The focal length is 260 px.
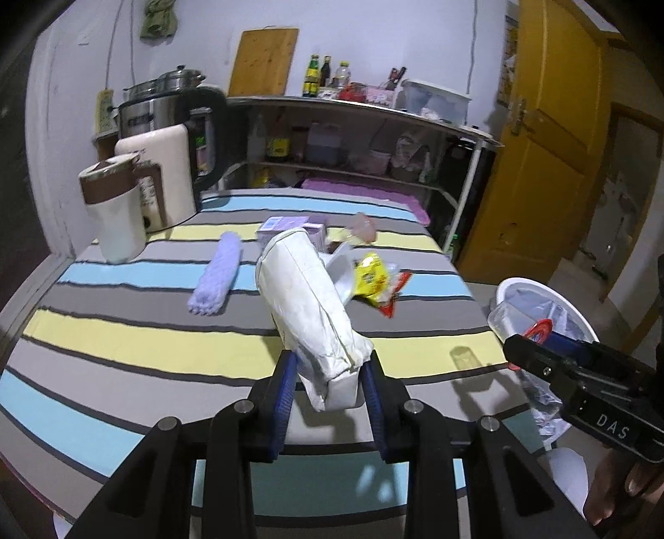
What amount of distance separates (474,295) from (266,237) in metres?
1.21

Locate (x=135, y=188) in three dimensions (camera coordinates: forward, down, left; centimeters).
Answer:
(24.8, -10.9, 24.9)

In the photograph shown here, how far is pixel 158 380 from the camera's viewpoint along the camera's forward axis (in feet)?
0.52

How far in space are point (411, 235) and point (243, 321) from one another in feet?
0.99

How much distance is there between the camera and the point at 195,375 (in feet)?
0.56

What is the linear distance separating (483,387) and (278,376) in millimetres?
199

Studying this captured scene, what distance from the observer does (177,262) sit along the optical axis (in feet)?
0.93

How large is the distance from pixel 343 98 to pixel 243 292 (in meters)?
0.93

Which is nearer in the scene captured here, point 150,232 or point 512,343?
point 512,343

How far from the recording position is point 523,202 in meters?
0.96

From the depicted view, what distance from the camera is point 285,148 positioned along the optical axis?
1141 millimetres

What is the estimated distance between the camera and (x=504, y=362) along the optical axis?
0.21 m

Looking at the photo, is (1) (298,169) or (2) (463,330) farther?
(1) (298,169)

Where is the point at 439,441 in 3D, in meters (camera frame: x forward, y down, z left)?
(0.057, 0.048, -0.031)

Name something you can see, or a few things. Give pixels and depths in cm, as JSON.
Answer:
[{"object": "lilac foam sleeve", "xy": [217, 278], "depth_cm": 22.5}, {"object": "kettle", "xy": [173, 164], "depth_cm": 30.9}, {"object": "crumpled white paper bag", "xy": [310, 307], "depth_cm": 12.3}, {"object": "striped table", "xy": [123, 341], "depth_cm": 17.7}]

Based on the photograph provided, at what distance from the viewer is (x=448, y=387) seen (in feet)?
0.62

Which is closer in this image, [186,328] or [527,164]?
[186,328]

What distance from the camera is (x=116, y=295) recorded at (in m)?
0.22
